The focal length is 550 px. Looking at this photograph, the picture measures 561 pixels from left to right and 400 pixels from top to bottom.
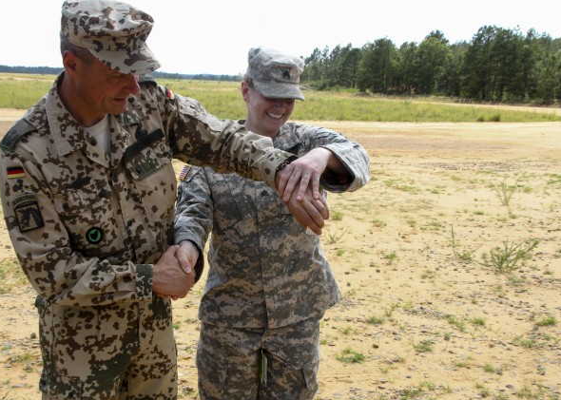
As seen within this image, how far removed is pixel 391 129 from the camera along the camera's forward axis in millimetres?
21788

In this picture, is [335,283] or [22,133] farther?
[335,283]

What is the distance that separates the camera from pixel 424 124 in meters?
24.9

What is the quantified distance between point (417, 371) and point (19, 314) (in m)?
3.36

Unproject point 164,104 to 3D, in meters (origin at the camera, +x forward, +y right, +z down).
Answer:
(2.08, -0.44, -0.36)

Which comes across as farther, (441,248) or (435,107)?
(435,107)

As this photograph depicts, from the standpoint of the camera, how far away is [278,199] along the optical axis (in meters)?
2.38

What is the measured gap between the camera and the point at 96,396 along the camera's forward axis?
190 centimetres

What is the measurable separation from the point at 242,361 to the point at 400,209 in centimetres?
633

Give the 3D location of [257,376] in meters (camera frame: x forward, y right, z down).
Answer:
(2.50, -0.11, 0.80)

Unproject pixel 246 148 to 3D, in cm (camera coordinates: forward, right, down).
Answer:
(209, -13, -19)

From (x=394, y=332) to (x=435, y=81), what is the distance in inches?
2396

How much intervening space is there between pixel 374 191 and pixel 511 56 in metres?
46.9

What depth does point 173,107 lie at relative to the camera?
208 cm

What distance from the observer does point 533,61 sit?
49.5m

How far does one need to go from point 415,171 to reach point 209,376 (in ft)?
32.2

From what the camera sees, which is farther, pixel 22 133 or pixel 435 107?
pixel 435 107

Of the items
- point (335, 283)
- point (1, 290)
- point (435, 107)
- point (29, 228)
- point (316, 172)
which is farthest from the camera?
point (435, 107)

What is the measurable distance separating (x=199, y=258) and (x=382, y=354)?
8.55ft

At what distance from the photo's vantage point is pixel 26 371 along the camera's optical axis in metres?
3.91

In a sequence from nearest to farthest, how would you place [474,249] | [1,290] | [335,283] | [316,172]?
1. [316,172]
2. [335,283]
3. [1,290]
4. [474,249]

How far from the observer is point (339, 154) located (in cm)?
210

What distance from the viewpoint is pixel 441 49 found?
203ft
